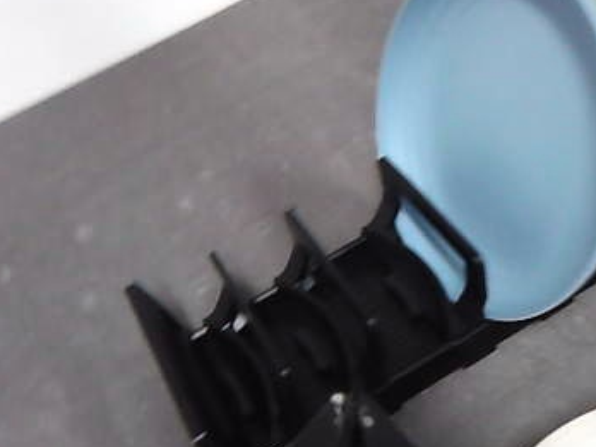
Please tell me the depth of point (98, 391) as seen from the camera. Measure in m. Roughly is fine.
0.51 m
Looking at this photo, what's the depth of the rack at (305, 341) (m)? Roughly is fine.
0.48 m
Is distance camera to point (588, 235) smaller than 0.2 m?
no
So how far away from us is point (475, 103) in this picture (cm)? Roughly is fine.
46 cm
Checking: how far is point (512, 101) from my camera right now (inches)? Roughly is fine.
17 in
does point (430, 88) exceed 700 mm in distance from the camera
no
